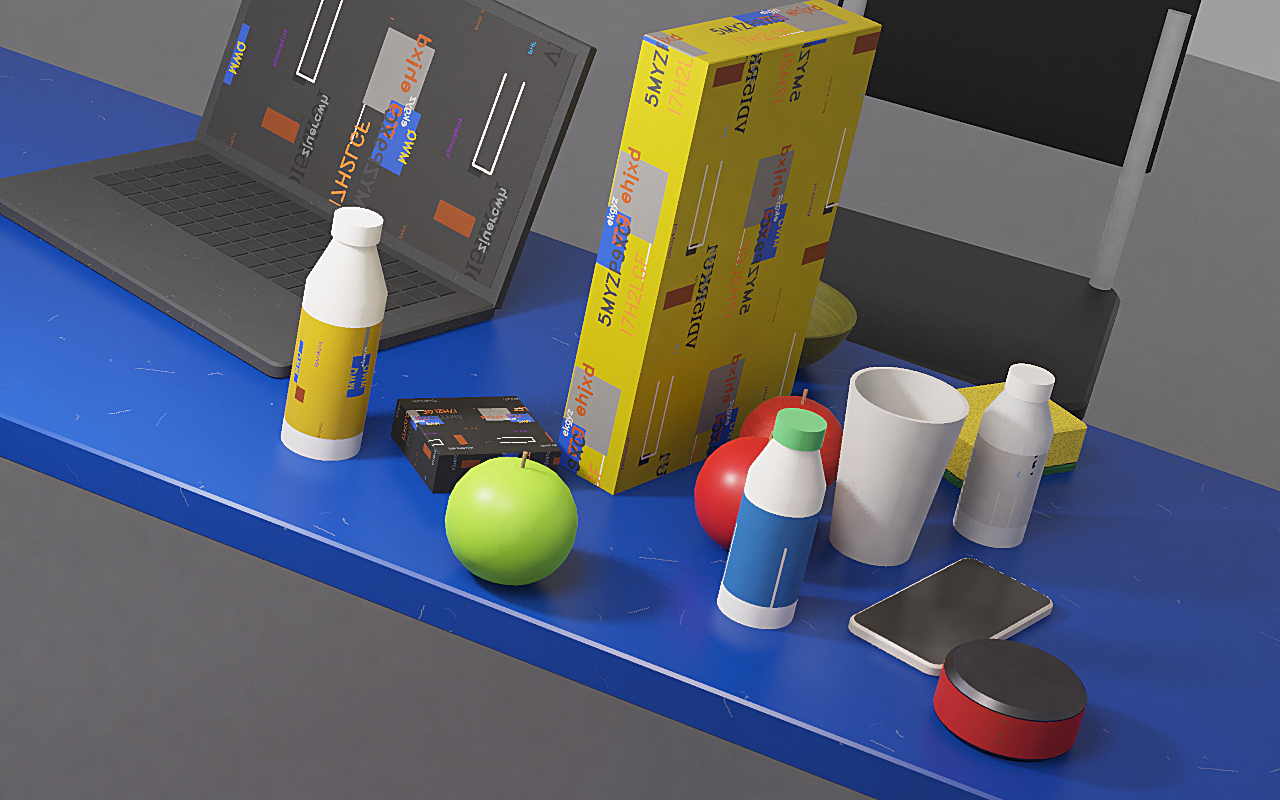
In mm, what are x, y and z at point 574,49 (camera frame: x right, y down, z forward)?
(-46, -244, 2016)

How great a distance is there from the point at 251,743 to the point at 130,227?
120.4 cm

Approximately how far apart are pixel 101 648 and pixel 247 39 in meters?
1.24

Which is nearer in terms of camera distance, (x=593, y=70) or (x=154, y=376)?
(x=154, y=376)

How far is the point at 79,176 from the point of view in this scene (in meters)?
2.11

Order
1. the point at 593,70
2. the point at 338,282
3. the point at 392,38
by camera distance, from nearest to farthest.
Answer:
1. the point at 338,282
2. the point at 392,38
3. the point at 593,70

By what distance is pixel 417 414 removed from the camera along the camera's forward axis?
1836 mm

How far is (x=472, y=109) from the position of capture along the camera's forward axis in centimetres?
206.5

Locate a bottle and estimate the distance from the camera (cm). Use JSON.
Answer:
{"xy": [776, 524], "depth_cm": 170.4}

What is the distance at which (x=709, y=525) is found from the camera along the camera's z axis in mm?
1791

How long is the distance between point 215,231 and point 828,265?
149.9 centimetres

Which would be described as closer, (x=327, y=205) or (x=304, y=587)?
(x=327, y=205)

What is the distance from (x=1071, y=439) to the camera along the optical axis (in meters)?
2.00

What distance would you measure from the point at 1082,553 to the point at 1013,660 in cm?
24.0

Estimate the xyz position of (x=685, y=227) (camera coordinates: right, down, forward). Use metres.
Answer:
(0.028, -0.106, 1.783)

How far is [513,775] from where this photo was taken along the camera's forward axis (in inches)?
125.53

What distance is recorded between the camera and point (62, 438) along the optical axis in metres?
1.78

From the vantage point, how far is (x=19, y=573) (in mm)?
3362
